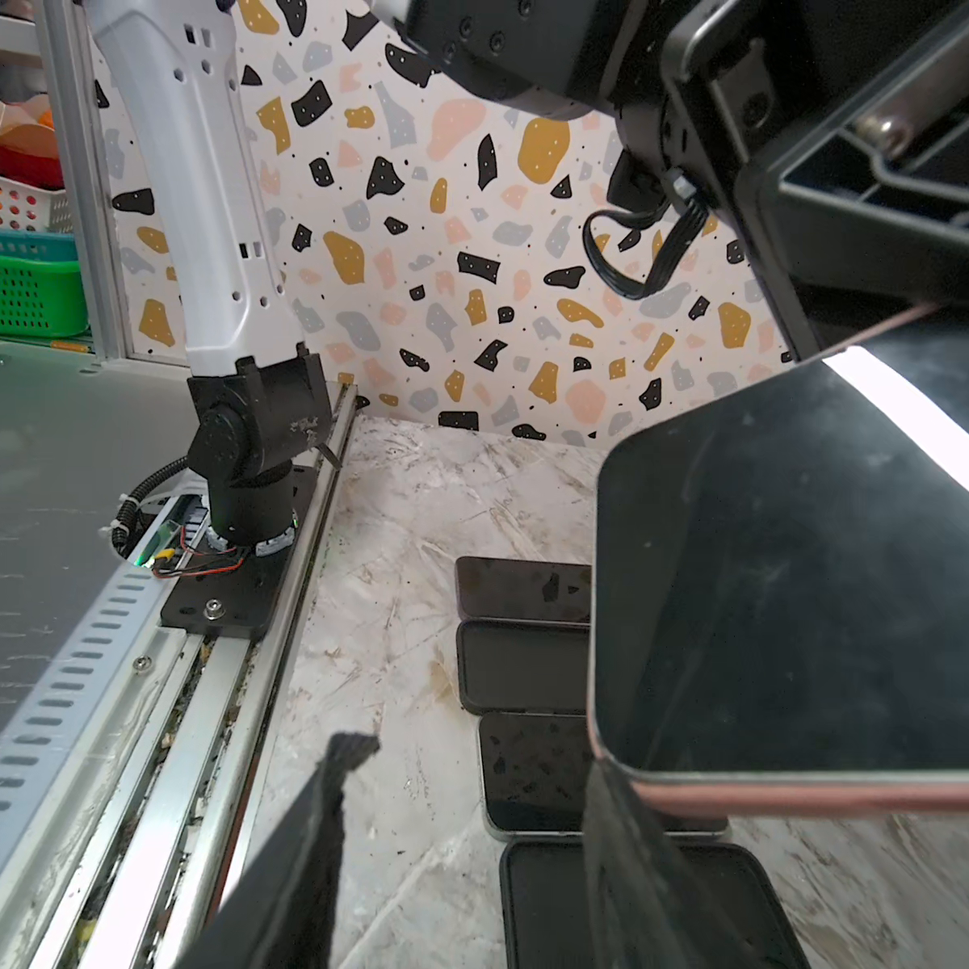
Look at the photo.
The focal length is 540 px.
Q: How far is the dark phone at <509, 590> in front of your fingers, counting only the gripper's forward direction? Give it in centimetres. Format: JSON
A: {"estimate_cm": 30}
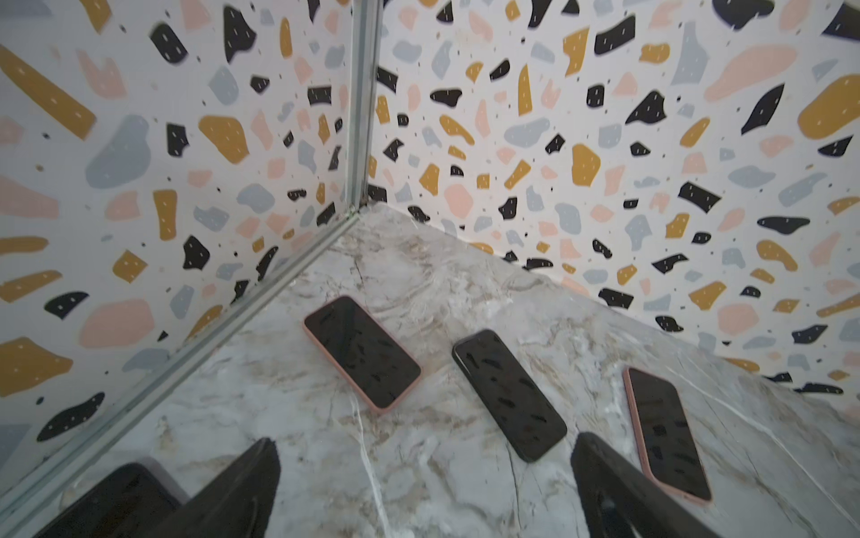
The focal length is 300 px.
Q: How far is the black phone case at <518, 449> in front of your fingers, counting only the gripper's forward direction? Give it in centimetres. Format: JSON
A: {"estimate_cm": 15}
